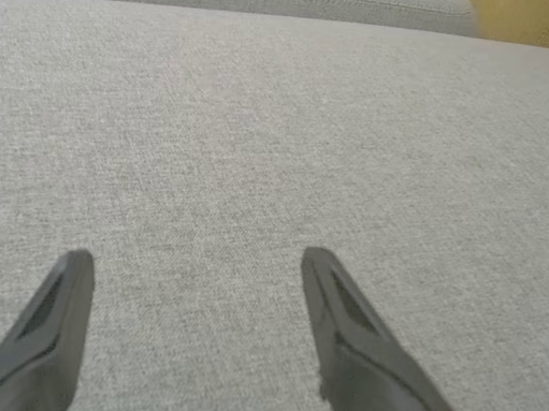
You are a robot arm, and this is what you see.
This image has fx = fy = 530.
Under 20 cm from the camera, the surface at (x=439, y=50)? No
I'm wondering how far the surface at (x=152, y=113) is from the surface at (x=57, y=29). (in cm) 8.6
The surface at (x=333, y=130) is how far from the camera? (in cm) 24.6
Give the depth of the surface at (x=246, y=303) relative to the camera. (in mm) 159
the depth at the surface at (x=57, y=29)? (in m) 0.254
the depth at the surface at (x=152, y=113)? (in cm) 21.4
